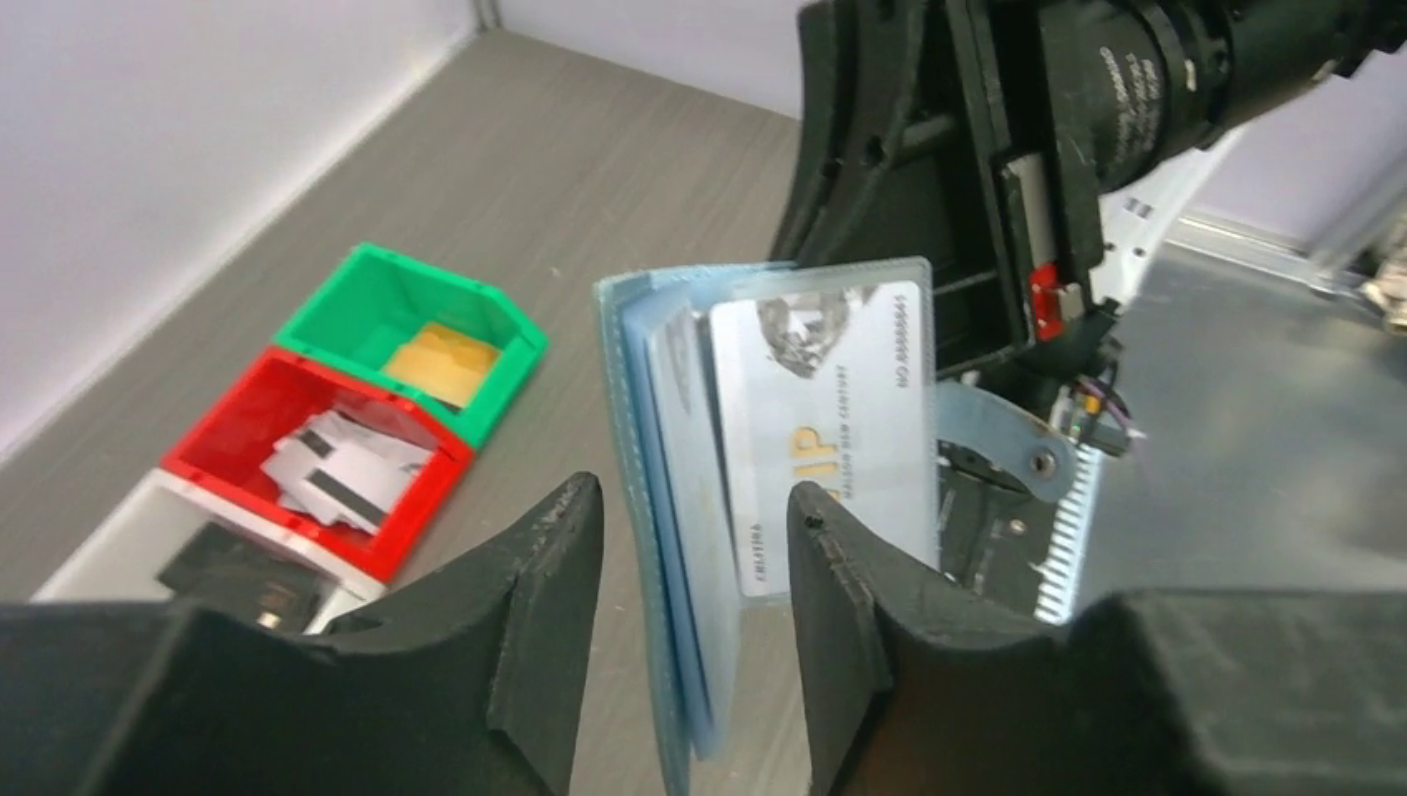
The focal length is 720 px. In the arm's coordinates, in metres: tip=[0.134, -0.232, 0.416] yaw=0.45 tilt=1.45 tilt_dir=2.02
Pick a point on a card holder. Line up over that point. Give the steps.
Card holder: pixel (672, 556)
Where the gripper would land: (691, 499)
Error right in the image ~ -0.005 m
Error up in the image ~ -0.010 m
Image right, in the arm's axes = (cos(yaw), sin(yaw)) = (cos(0.45), sin(0.45)) = (0.900, 0.435)
Image up, in the arm's axes = (-sin(yaw), cos(yaw)) = (-0.435, 0.900)
Move = error right * image right + error up * image up = -0.005 * (0.900, 0.435) + (-0.010) * (-0.435, 0.900) = (0.000, -0.011) m
New position = tip + move = (0.134, -0.232) + (0.000, -0.011) = (0.134, -0.243) m
Distance to move = sqrt(0.000**2 + (-0.011)**2) = 0.011 m
Lined up before the move (within 0.02 m)? 0.011 < 0.02, so yes
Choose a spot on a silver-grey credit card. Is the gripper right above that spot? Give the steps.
Silver-grey credit card: pixel (823, 428)
Where the gripper would land: (691, 499)
Error right in the image ~ 0.033 m
Error up in the image ~ 0.027 m
Image right, in the arm's axes = (cos(yaw), sin(yaw)) = (cos(0.45), sin(0.45)) = (0.900, 0.435)
Image up, in the arm's axes = (-sin(yaw), cos(yaw)) = (-0.435, 0.900)
Move = error right * image right + error up * image up = 0.033 * (0.900, 0.435) + 0.027 * (-0.435, 0.900) = (0.018, 0.039) m
New position = tip + move = (0.134, -0.232) + (0.018, 0.039) = (0.152, -0.193) m
Distance to move = sqrt(0.018**2 + 0.039**2) = 0.043 m
Lined up (within 0.02 m)? 0.043 >= 0.02, so no
